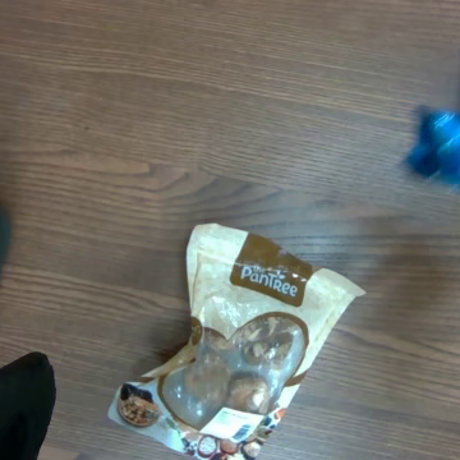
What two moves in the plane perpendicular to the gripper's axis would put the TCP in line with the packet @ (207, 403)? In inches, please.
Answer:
left by 1.9 in / down by 8.0 in
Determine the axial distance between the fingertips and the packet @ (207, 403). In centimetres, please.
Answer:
about 17.2 cm
